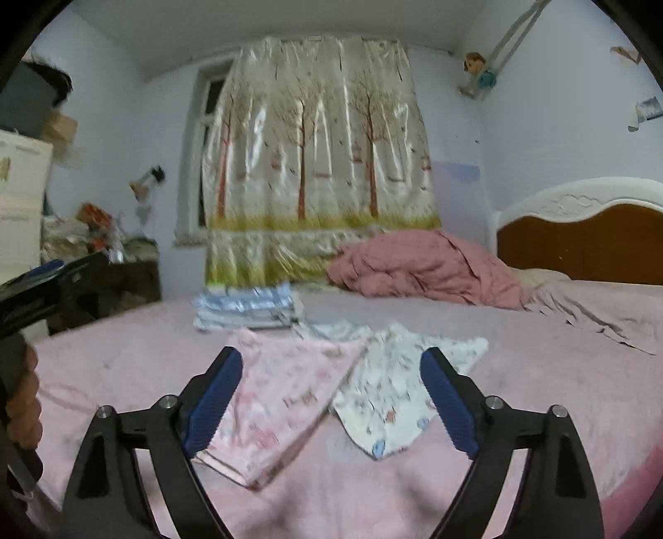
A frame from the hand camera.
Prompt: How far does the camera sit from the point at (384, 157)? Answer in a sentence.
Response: It's 148.1 cm away.

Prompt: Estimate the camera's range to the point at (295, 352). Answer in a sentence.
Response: I'd say 48.2 cm.

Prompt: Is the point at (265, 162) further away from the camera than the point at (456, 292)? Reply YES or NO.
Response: YES.

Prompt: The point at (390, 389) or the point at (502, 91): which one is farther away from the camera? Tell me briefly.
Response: the point at (502, 91)

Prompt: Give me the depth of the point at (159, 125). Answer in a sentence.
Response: Its depth is about 145.2 cm.

